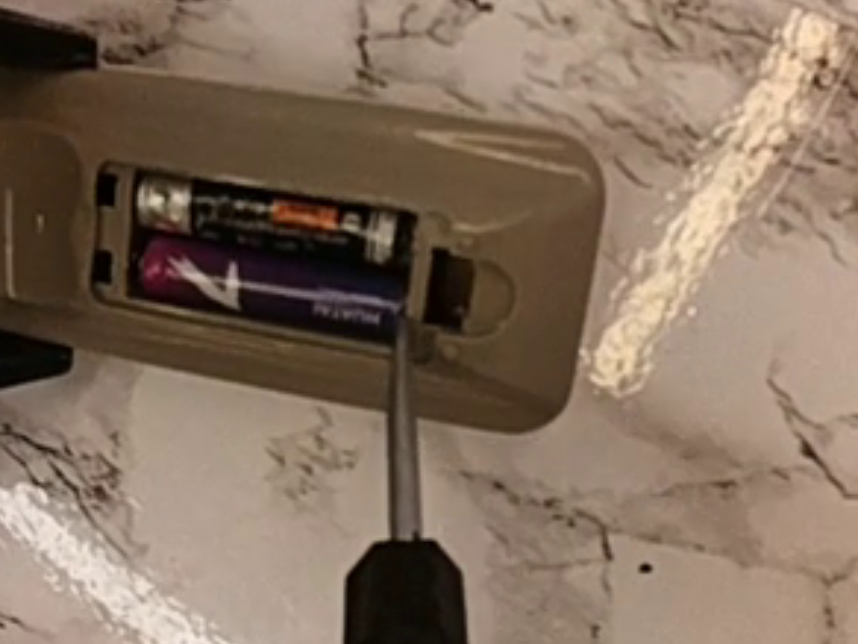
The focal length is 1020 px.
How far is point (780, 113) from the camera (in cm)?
17.3
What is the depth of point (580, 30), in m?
0.183
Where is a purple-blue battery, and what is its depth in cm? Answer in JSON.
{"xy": [204, 274], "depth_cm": 15.6}
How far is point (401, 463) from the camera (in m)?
0.125
